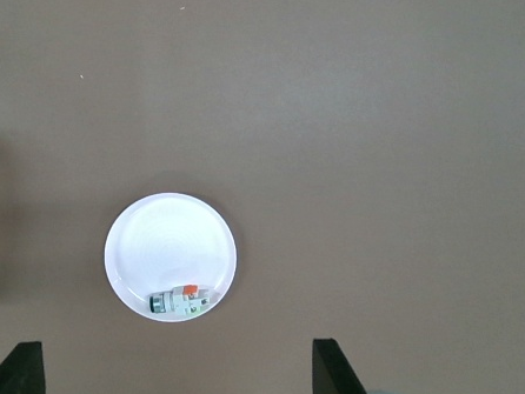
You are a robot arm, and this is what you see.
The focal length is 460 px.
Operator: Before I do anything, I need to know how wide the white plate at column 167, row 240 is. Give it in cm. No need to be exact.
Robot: 18cm
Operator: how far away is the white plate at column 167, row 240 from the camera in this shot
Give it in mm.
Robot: 641mm
